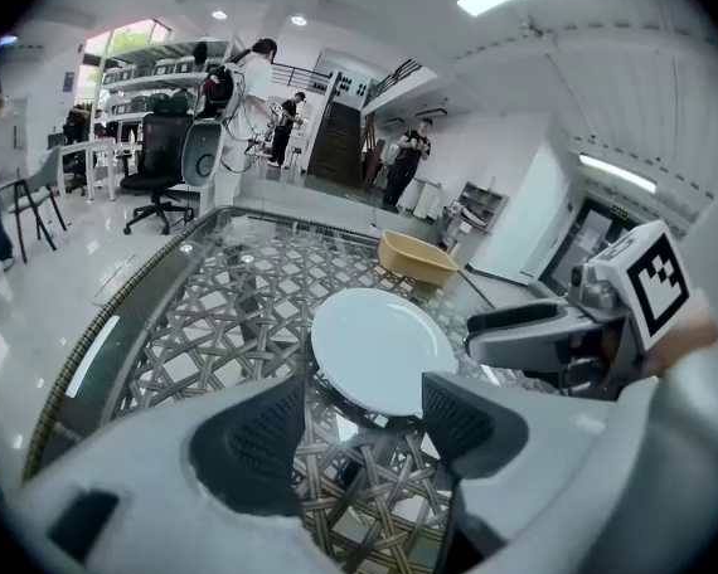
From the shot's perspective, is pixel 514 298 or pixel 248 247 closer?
pixel 248 247

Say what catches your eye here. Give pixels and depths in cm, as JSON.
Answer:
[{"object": "plate", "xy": [379, 350], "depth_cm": 19.6}]

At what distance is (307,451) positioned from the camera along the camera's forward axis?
4.38 inches

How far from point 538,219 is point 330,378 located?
413.4 cm

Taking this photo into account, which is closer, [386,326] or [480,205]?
[386,326]

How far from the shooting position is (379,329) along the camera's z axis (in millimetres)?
218

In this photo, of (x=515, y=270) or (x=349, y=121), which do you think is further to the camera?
(x=349, y=121)

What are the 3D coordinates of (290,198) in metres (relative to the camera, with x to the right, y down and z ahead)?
(-0.985, -1.260, 2.481)

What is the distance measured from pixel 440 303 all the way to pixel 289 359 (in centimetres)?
27.5

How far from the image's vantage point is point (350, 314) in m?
0.21

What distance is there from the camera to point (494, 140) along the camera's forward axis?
7.624ft

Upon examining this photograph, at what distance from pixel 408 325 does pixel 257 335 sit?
0.17m

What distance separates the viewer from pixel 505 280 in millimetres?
3245

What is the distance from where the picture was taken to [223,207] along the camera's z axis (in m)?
0.34

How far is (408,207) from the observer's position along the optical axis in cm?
393.3

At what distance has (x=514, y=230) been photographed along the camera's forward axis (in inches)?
98.84

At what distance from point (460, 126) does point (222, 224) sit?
4.91m

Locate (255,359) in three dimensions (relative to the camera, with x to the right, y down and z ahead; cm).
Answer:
(-9.4, 6.6, 15.5)
